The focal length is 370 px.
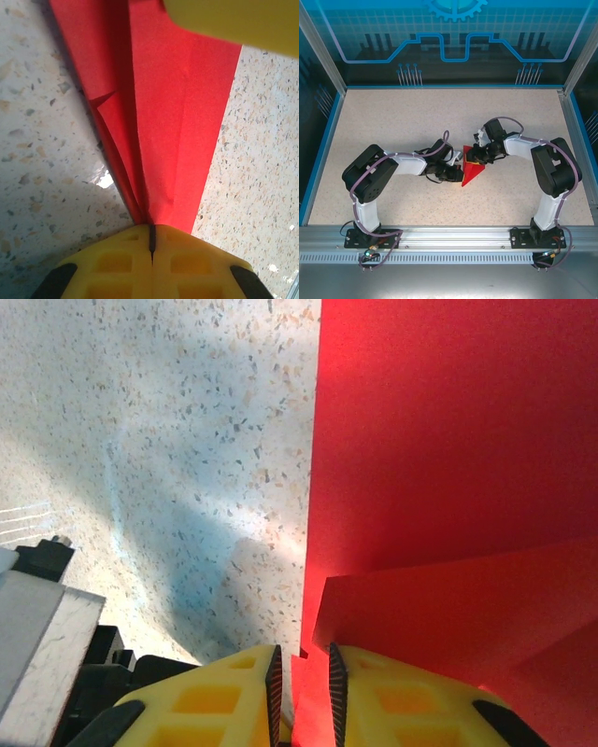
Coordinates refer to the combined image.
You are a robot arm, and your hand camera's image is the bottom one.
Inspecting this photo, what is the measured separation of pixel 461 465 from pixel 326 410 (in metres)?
0.037

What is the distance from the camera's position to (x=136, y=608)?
231 mm

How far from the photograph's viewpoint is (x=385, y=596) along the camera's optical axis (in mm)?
80

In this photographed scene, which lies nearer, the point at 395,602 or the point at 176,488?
the point at 395,602

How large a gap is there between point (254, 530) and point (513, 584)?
0.293 feet

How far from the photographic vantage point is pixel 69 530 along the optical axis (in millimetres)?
288

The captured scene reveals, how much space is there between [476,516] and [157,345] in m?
0.139

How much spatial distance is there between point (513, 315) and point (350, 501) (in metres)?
0.047

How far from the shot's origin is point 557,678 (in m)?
0.064

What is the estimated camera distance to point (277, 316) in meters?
0.103

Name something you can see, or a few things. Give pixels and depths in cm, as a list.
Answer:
- red paper (448,486): 7.1 cm
- counter (187,411): 14.3 cm

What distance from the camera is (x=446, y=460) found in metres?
0.071

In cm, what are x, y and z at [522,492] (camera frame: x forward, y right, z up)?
(6.3, 3.9, 0.6)

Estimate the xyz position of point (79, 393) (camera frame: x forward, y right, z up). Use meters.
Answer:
(0.209, -0.128, 0.077)

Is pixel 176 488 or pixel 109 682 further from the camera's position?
pixel 176 488

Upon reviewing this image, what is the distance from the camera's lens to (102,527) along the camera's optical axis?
23.7cm

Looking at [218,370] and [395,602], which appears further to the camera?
[218,370]

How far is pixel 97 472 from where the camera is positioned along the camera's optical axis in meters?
0.219
